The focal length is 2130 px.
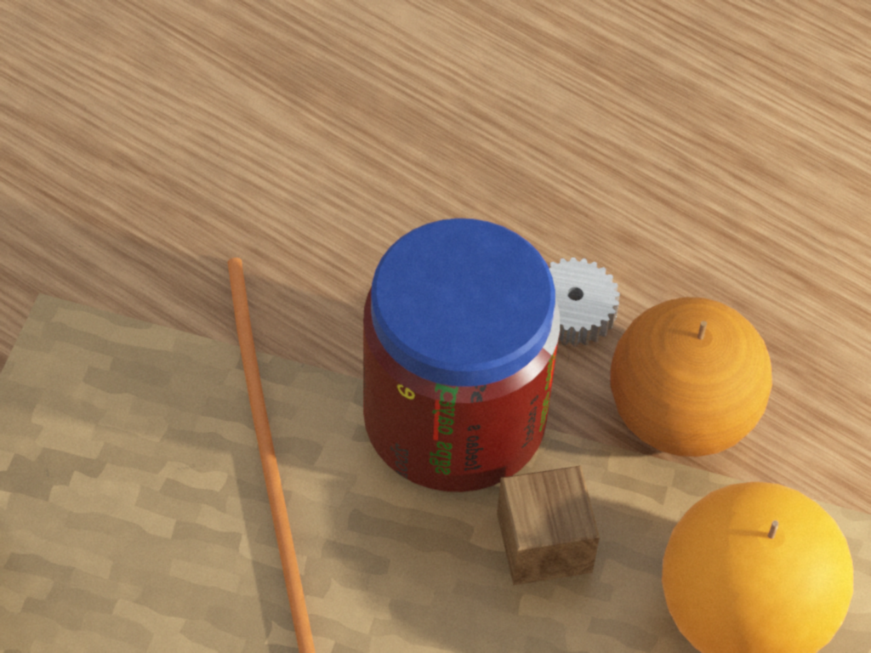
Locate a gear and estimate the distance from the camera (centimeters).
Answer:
(583, 301), 92.1 centimeters

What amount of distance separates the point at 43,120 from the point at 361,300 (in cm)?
17.7

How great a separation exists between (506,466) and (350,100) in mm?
216

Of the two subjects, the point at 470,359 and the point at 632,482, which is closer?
the point at 470,359

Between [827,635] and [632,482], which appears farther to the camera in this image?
[632,482]

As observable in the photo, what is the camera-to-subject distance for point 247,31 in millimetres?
1015

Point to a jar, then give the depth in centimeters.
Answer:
(458, 354), 80.4 centimeters

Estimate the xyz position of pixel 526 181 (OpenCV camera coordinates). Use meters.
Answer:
(0.041, -0.066, 0.971)

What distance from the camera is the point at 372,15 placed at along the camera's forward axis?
1.02m

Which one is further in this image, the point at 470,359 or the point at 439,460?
the point at 439,460

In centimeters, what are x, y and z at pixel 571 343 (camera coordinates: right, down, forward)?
(5.9, 0.7, 92.4)

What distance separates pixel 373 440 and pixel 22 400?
151 mm

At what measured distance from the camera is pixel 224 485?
881 mm

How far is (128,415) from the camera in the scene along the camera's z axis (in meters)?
0.90

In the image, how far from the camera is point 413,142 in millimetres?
981

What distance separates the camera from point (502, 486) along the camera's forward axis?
85.0cm

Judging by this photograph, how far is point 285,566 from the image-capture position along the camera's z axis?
2.807 ft

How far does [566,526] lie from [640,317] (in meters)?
0.10

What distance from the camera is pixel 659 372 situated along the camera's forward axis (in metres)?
0.85
